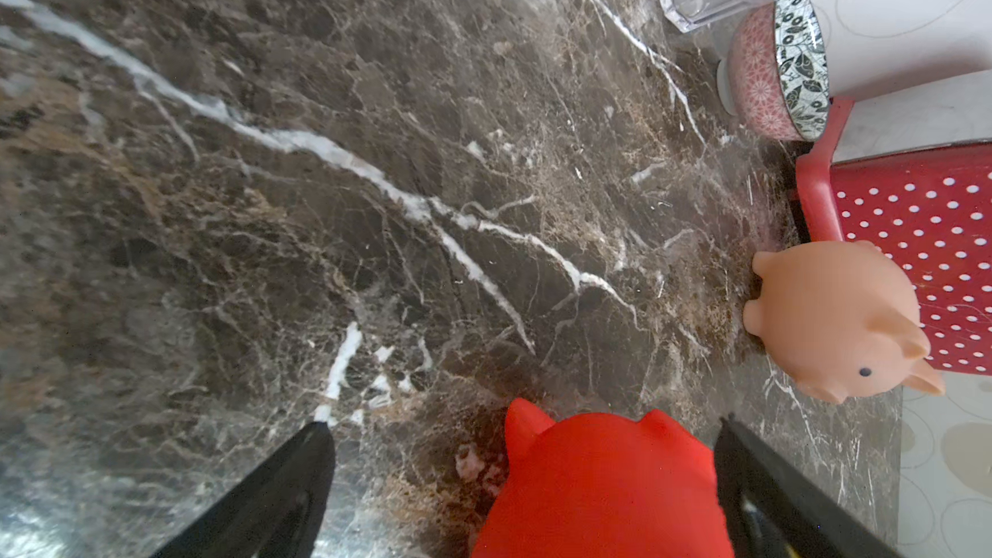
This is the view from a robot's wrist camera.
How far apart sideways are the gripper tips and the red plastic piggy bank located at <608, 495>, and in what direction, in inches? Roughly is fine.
1 to the right
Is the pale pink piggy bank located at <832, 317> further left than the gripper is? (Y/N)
N
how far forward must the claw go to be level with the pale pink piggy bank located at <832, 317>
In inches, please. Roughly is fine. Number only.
6
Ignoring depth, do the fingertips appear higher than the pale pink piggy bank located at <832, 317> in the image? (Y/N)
N
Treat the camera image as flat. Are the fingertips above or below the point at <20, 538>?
above
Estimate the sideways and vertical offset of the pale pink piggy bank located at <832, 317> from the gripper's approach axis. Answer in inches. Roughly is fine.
9 to the right and 4 down
